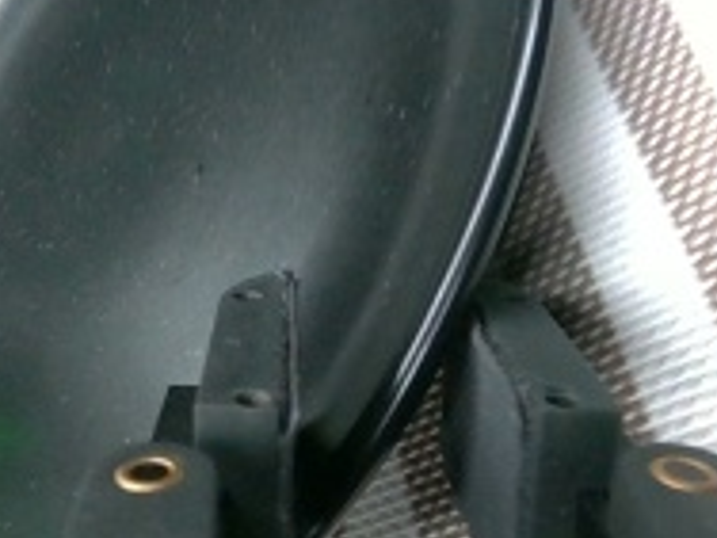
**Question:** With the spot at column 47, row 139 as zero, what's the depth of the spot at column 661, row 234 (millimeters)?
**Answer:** approximately -82 mm

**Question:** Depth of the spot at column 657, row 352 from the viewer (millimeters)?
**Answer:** approximately 103 mm

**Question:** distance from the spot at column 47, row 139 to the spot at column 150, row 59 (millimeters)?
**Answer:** approximately 36 mm

